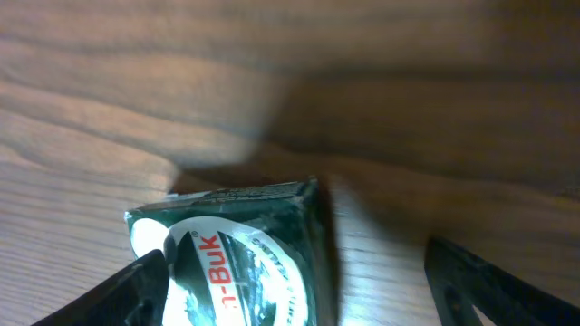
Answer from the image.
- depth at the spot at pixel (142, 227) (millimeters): 98
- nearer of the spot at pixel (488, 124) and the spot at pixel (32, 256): spot at pixel (488, 124)
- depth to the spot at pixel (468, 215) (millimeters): 92
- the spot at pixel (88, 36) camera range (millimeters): 117
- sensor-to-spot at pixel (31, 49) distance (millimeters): 125
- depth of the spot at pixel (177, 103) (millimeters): 112
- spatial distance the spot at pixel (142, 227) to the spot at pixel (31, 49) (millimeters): 97
